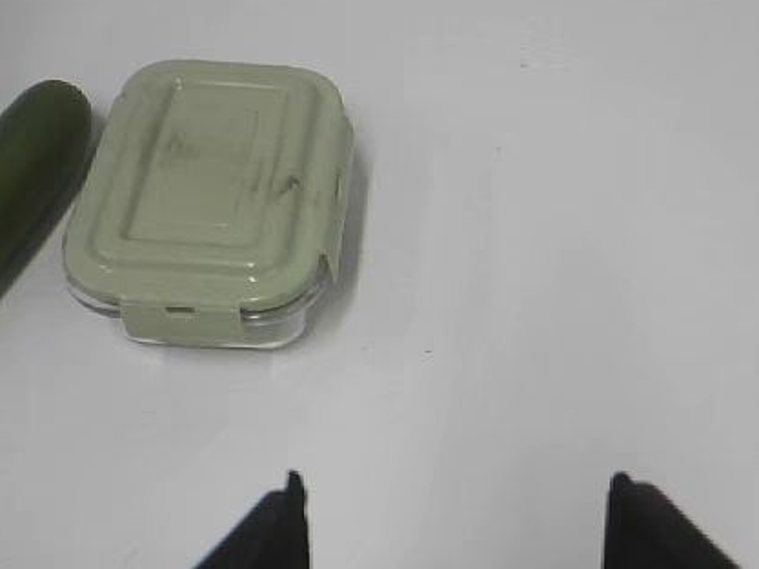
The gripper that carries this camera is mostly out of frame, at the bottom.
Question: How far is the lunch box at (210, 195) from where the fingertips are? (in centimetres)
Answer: About 27.9 cm

